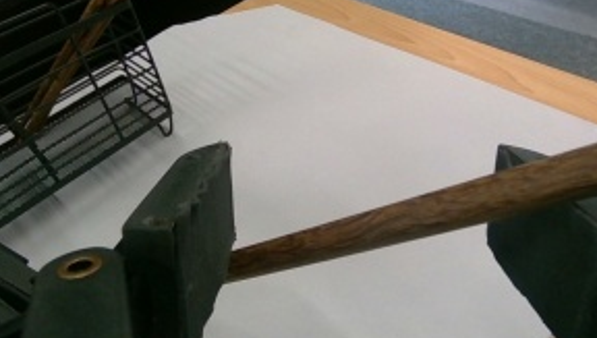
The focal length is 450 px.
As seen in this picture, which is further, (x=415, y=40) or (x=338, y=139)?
(x=415, y=40)

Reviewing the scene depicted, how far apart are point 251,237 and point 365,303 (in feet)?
0.301

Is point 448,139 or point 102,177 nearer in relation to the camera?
point 448,139

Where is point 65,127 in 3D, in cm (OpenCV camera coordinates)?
(-21.2, -3.8, 41.9)

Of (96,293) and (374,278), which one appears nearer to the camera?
(96,293)

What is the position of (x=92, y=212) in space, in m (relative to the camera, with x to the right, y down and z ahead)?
(-0.157, 0.033, 0.354)

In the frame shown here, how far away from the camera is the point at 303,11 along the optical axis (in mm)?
547

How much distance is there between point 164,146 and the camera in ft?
1.290

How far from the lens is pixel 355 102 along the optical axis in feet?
1.307

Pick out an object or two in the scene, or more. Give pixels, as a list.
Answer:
- chopstick (463,204)

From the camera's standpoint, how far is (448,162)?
0.338m

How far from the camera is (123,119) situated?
41.5 centimetres

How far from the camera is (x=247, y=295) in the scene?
28.9 centimetres

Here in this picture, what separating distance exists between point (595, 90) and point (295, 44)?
29.4 cm

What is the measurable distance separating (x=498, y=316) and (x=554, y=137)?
0.161m

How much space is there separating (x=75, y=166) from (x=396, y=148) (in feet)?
0.879

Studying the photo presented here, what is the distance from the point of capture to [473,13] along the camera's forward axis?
1.638m

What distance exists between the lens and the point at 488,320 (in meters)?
0.256
